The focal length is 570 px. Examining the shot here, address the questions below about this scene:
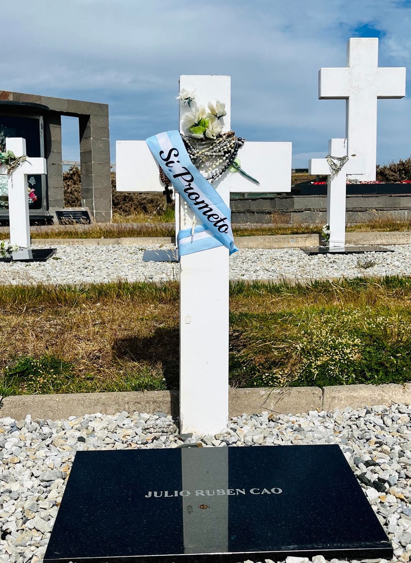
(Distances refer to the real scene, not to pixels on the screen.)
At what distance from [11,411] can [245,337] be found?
1671 mm

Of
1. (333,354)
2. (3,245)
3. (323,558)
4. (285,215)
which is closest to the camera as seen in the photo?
(323,558)

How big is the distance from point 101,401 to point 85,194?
14.6 meters

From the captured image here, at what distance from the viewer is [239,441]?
293cm

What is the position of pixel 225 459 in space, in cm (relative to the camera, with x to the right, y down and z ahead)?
(9, 82, 260)

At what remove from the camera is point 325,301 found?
5.28 meters

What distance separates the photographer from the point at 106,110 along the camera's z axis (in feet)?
54.6

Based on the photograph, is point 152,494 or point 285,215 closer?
point 152,494

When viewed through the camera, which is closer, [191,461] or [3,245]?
[191,461]

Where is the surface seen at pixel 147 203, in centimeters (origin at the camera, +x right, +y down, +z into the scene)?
(-221, -297, 2159)

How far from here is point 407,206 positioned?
13.6 meters

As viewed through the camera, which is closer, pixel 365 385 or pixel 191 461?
pixel 191 461

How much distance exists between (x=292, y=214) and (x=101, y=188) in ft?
20.7

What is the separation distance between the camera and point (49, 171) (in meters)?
16.3

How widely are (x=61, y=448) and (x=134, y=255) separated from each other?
21.0 feet

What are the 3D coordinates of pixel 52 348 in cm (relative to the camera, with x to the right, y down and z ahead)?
(-111, 49, 411)

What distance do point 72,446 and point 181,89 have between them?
1.90m

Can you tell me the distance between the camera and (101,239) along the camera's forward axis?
11008 mm

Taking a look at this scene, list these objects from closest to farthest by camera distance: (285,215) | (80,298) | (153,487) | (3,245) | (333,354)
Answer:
(153,487) → (333,354) → (80,298) → (3,245) → (285,215)

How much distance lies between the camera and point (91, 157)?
16594 mm

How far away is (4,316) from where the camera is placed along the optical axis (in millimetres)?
4941

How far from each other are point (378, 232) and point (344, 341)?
776cm

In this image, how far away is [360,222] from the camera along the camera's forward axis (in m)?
13.7
